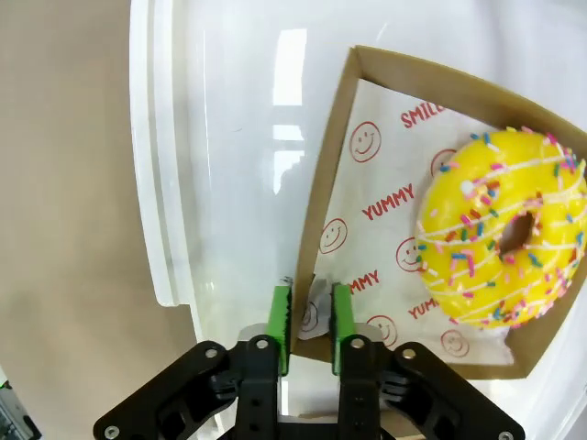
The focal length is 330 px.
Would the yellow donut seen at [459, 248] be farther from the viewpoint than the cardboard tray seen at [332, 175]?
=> No
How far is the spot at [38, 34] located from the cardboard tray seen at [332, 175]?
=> 19.9cm
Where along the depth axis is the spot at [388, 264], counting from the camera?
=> 15.4cm
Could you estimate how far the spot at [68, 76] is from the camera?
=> 14.3cm
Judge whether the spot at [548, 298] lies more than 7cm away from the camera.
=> Yes
